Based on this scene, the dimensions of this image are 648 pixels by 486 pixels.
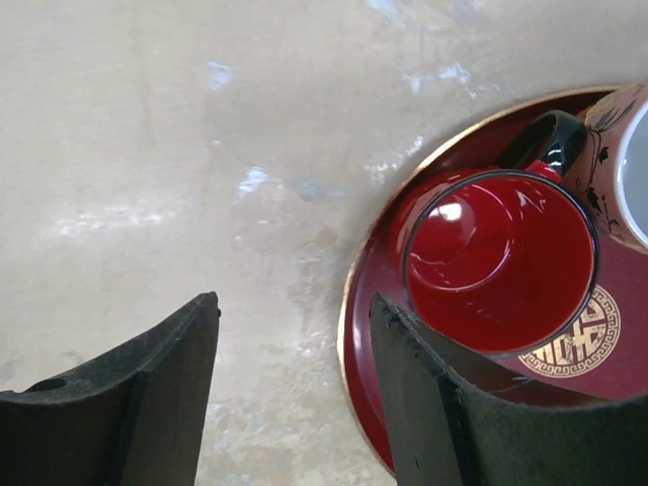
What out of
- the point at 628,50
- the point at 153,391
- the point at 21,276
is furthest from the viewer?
the point at 21,276

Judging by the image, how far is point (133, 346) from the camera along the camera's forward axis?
0.09 meters

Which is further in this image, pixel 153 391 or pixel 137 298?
pixel 137 298

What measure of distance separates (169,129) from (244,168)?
5.5 cm

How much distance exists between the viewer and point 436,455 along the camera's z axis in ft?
0.26

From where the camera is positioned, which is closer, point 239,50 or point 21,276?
point 239,50

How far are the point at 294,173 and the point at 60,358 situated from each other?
22.4cm

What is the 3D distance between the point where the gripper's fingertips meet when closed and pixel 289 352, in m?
0.17

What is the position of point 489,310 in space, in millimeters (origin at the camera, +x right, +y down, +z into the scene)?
(96, 39, 261)

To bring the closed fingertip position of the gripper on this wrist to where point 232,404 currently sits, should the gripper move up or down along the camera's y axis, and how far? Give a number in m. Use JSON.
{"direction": "down", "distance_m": 0.092}

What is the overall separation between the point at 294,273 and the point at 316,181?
0.06m

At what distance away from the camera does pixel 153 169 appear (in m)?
0.29

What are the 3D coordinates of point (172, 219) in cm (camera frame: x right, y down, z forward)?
(-10.4, -1.6, 29.4)

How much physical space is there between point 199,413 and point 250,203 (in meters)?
0.19

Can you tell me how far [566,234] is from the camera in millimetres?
218

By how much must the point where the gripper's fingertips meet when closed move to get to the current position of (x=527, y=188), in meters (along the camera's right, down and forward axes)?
(0.110, -0.054, 0.073)

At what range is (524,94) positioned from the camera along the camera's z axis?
277 mm

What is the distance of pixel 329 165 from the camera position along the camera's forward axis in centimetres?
28.6

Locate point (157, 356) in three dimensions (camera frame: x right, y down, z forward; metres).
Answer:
(-0.034, 0.023, 0.087)

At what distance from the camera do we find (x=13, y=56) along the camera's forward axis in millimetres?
275

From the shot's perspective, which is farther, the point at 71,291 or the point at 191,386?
the point at 71,291

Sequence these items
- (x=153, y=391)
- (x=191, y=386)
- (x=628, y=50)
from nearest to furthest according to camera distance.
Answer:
(x=153, y=391) → (x=191, y=386) → (x=628, y=50)

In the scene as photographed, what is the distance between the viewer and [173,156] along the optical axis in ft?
0.94

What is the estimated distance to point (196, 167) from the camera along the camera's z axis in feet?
0.94

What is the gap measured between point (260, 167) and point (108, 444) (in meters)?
0.24

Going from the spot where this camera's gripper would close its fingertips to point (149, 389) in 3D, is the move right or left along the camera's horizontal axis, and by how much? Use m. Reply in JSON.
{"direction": "left", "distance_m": 0.020}

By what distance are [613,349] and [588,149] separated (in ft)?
0.56
